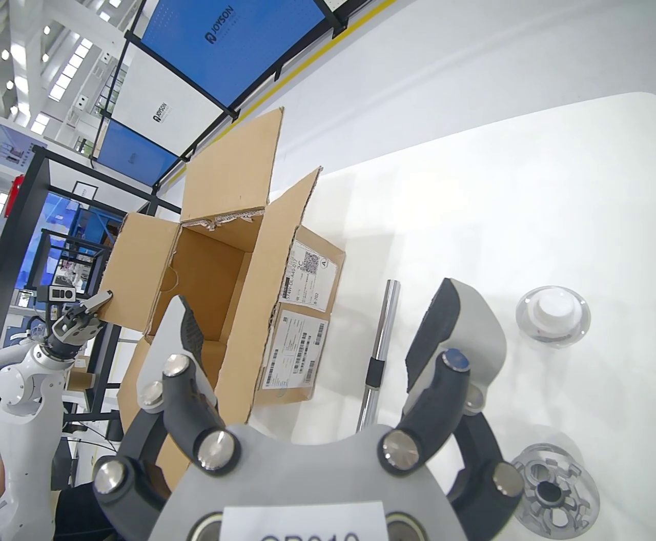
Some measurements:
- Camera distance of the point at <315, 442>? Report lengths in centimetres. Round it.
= 34
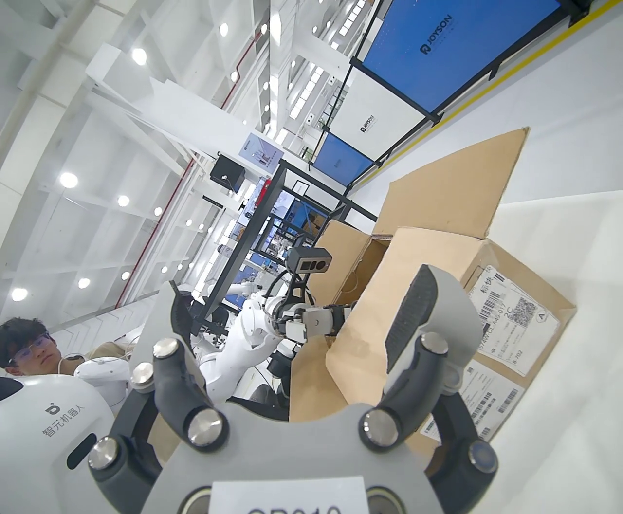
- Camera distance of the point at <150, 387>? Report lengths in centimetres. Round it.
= 7
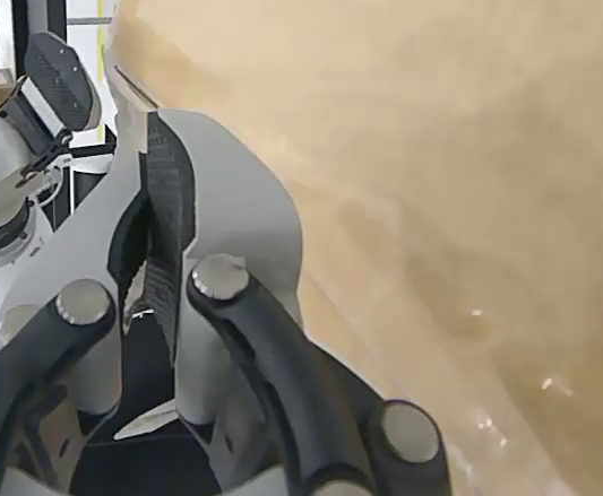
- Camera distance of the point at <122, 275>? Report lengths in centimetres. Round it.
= 9
